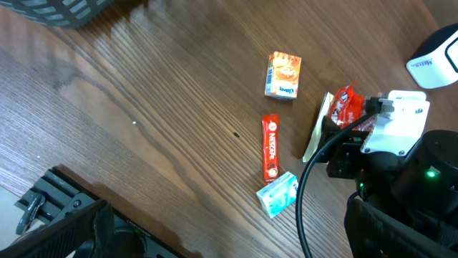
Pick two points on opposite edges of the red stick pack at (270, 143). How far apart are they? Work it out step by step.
Physical size ≈ 12.3 cm
Edge pixels: (270, 114), (270, 182)
Size in pixels = 182 - 114 = 68 px
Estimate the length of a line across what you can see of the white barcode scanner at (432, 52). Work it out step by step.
Physical size ≈ 11.6 cm
Edge pixels: (432, 34), (432, 87)
Size in pixels = 87 - 34 = 53 px
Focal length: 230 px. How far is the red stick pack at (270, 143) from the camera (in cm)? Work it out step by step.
Distance = focal length × physical size / size in pixels = 230 × 12.3 / 68 = 41.6 cm
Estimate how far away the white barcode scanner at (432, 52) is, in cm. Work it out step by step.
Distance = focal length × physical size / size in pixels = 230 × 11.6 / 53 = 50.3 cm
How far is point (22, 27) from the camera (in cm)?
31.2
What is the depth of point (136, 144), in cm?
36.0
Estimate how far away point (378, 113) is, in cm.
26.3
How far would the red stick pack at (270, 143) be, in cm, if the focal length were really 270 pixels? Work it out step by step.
Distance = focal length × physical size / size in pixels = 270 × 12.3 / 68 = 48.8 cm
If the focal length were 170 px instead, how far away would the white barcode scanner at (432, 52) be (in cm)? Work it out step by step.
Distance = focal length × physical size / size in pixels = 170 × 11.6 / 53 = 37.2 cm
